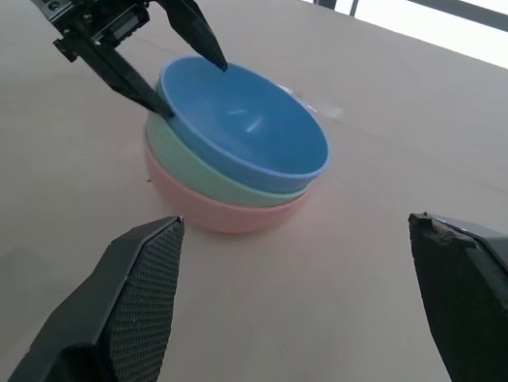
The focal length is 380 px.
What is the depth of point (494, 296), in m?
0.064
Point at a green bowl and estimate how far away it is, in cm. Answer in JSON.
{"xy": [183, 164], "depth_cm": 24.1}
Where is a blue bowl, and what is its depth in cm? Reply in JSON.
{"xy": [235, 118], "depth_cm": 33.1}
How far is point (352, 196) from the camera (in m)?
0.346
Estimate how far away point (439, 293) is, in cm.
8.2
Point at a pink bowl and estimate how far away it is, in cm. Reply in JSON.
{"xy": [211, 215], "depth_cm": 25.9}
